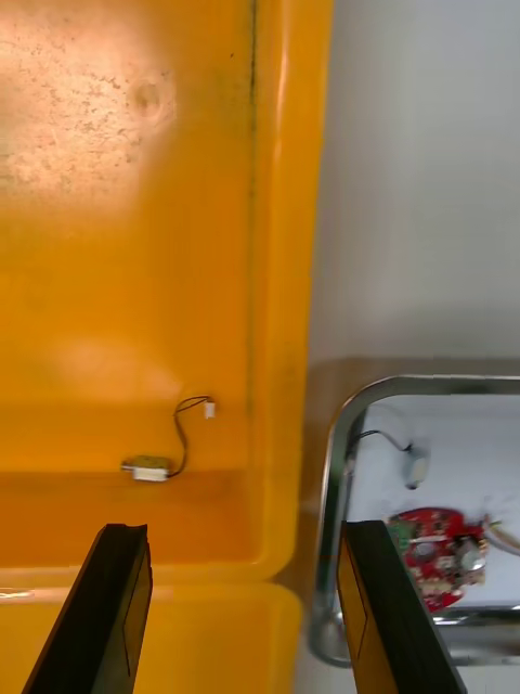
What's the camera depth reading for point (439, 365)?
Options: 3.9 centimeters | 25.4 centimeters | 7.3 centimeters | 13.7 centimeters
Answer:
25.4 centimeters
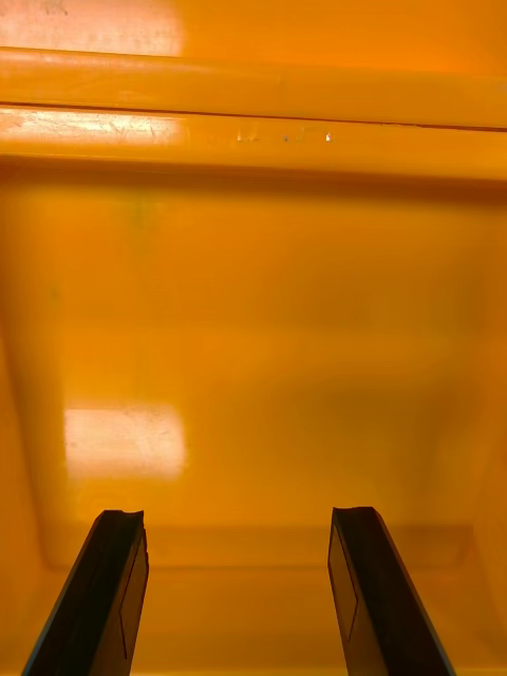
What's the camera depth reading for the bare bin floor near (264, 349)?
Options: 14.4 centimeters | 8.9 centimeters | 23.4 centimeters
Answer:
23.4 centimeters
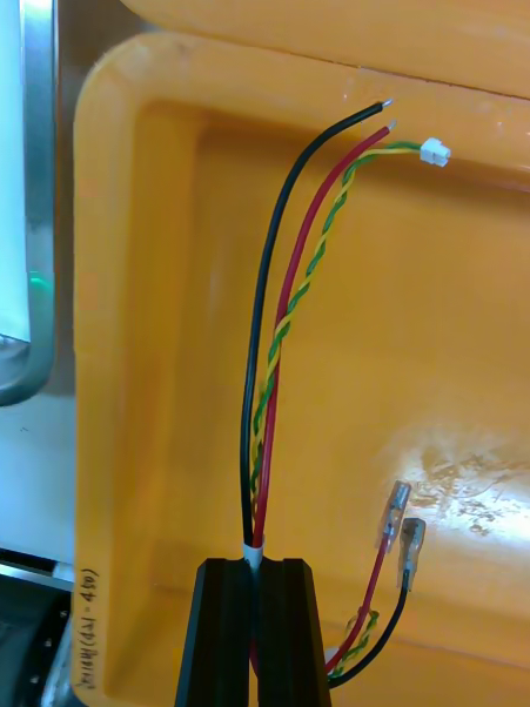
What's the camera depth reading for point (186, 261)?
Options: 20.1 centimeters | 11.2 centimeters
Answer:
20.1 centimeters
